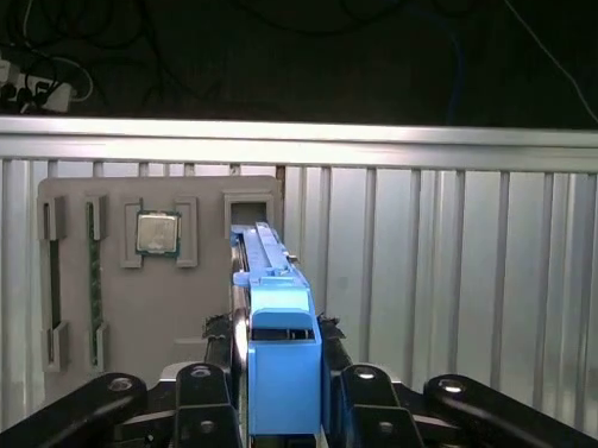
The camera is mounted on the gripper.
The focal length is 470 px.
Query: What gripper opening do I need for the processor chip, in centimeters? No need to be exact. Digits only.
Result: 3
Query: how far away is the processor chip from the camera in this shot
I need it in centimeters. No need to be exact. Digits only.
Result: 39
